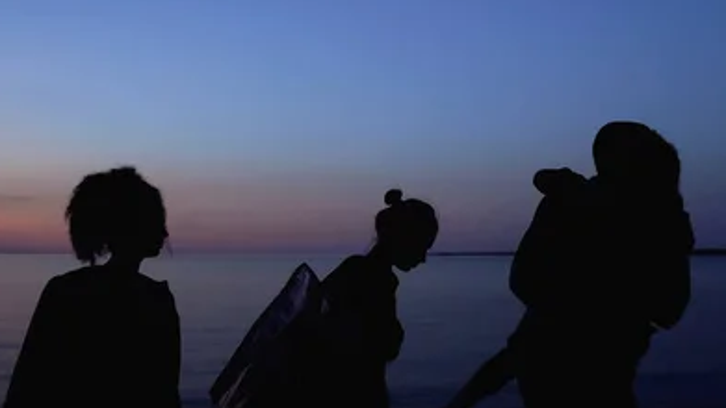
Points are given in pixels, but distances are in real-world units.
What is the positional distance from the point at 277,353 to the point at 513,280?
99 cm

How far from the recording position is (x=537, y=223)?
3.11 meters

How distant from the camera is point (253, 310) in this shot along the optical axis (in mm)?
49415

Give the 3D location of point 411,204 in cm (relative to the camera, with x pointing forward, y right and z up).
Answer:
(335, 19, 0)

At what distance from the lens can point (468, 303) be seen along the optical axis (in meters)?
59.5

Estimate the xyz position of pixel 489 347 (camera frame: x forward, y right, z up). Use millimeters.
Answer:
(34216, 4957, -5646)

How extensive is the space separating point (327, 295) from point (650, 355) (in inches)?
1236

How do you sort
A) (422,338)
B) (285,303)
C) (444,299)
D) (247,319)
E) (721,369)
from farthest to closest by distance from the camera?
(444,299)
(247,319)
(422,338)
(721,369)
(285,303)

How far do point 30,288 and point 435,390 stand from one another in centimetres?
6203

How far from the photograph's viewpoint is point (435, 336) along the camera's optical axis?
37234 millimetres

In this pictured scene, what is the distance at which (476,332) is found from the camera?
39.3 meters

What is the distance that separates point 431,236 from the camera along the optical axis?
3384 mm

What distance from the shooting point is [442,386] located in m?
24.5

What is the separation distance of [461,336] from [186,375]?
15.2 metres

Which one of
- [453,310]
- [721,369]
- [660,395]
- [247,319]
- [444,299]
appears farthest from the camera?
[444,299]

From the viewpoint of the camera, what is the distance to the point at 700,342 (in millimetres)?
34794

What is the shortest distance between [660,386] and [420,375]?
22.8 ft

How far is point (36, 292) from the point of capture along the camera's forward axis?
70741 mm

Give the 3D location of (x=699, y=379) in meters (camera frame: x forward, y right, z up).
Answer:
(25.13, 9.77, -5.11)

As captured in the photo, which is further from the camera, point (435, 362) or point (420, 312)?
point (420, 312)

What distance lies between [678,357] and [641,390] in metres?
8.07

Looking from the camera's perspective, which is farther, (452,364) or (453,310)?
(453,310)

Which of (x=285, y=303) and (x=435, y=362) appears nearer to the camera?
(x=285, y=303)
